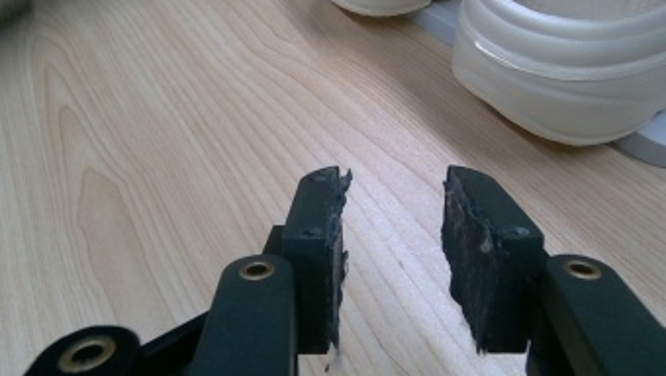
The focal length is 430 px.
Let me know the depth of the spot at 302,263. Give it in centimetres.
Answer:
7.8 centimetres
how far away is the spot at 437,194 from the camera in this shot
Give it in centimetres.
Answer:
17.7 centimetres
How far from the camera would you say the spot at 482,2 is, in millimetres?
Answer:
145 millimetres
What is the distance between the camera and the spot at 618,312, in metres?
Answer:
0.060 metres
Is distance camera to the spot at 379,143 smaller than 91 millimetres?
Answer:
No
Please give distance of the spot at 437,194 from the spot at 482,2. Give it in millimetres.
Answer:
76 millimetres
